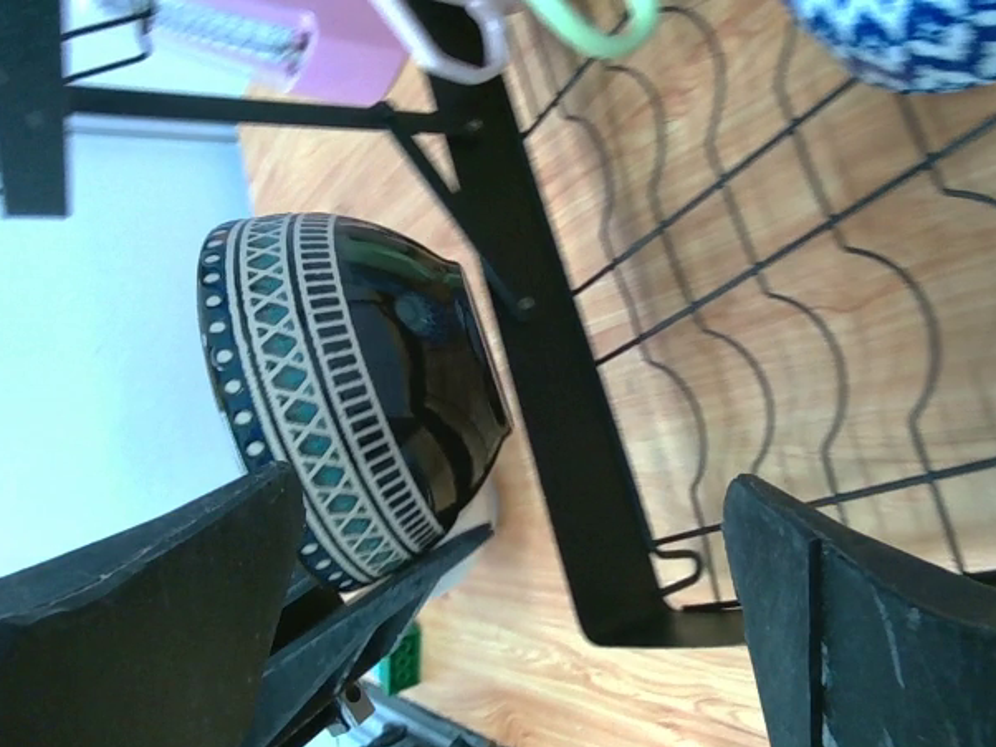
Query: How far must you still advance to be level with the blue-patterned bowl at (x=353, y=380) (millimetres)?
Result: 25 millimetres
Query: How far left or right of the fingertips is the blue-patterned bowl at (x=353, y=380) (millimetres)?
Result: 37 millimetres left
